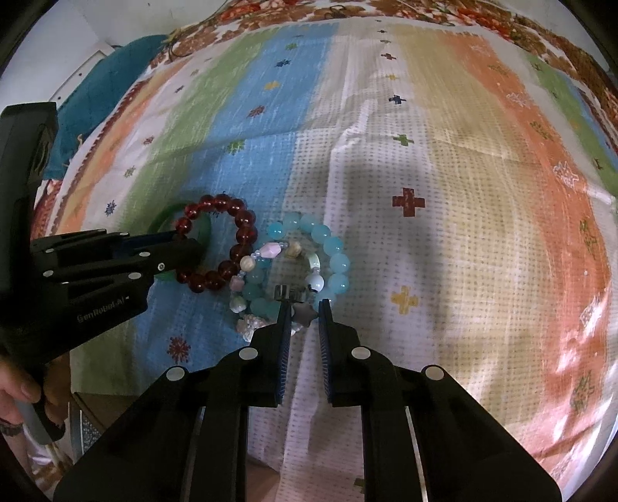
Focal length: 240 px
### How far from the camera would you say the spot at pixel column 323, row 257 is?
5.4 inches

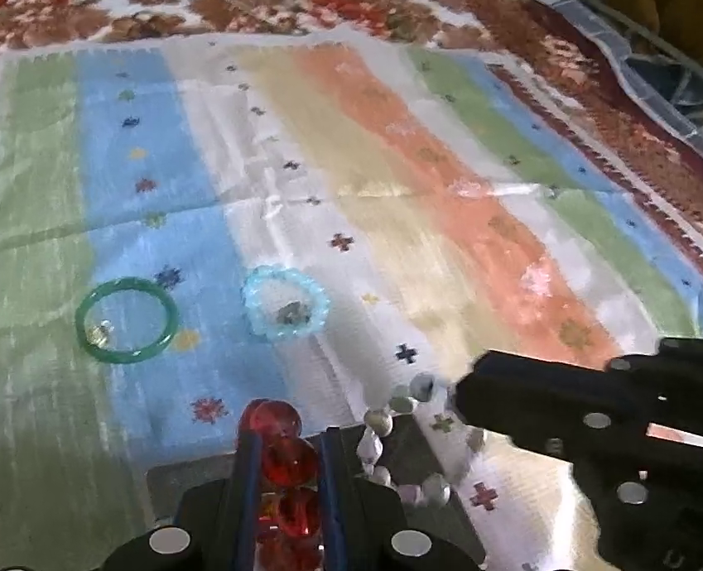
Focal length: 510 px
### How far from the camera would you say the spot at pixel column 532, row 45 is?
39.1 inches

